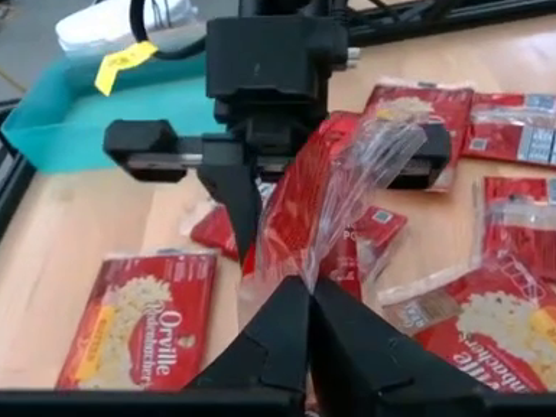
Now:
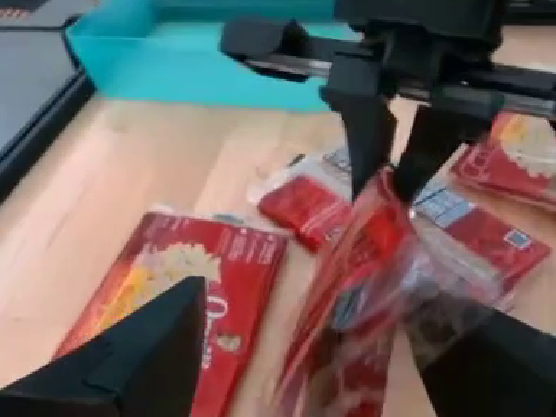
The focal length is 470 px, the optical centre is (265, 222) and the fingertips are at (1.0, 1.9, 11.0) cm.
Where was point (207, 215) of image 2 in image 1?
[151, 252]
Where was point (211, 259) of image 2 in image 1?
[162, 284]
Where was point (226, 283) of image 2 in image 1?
[176, 300]
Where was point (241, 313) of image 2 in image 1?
[192, 318]
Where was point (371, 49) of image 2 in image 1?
[234, 133]
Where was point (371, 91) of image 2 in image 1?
[239, 162]
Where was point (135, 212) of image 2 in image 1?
[94, 264]
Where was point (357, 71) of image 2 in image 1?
[225, 150]
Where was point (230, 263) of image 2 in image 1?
[177, 284]
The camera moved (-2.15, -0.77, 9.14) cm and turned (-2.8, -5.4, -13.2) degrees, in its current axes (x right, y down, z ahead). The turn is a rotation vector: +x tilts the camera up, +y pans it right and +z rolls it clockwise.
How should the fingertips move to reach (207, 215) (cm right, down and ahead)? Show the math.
Same point in image 1: (151, 252)
Lens distortion: small
Without the rotation = (151, 252) rotated by (2.8, 5.4, 13.2) degrees = (196, 208)
Parallax in x = 196 - 207 = -11 px
Pixels from centre = 196 - 265 = -69 px
Depth = (focal length * move right - pixels from centre * move ahead) / parallax = (470 * (-2.15) - (-69) * 9.14) / (-11) = (-1010.5 - (-630.66)) / (-11) = -379.84 / (-11) = 34.5 cm
Right of the camera = (x - centre x) * depth / focal length = (207 - 265) * 34.5 / 470 = -4.3 cm
Down from the camera = (y - centre y) * depth / focal length = (215 - 222) * 34.5 / 470 = -0.5 cm
From the fingertips = (right, down, depth) - fingertips = (-4.3, -0.5, 34.5) - (1.0, 1.9, 11.0) = (-5.3, -2.4, 23.5) cm
Between the fingers? no
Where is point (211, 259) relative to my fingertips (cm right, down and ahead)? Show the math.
Same point in image 1: (162, 284)
Lens distortion: small
Without the rotation = (162, 284) rotated by (2.8, 5.4, 13.2) degrees = (199, 241)
Parallax in y = 241 - 259 = -18 px
Pixels from centre = 241 - 222 = 19 px
Depth = (focal length * move down - pixels from centre * move ahead) / parallax = (470 * (-0.77) - 19 * 9.14) / (-18) = (-361.9 - 173.66) / (-18) = -535.56 / (-18) = 29.8 cm
Right of the camera = (x - centre x) * depth / focal length = (211 - 265) * 29.8 / 470 = -3.4 cm
Down from the camera = (y - centre y) * depth / focal length = (259 - 222) * 29.8 / 470 = 2.3 cm
From the fingertips = (right, down, depth) - fingertips = (-3.4, 2.3, 29.8) - (1.0, 1.9, 11.0) = (-4.4, 0.4, 18.8) cm
Between the fingers? no
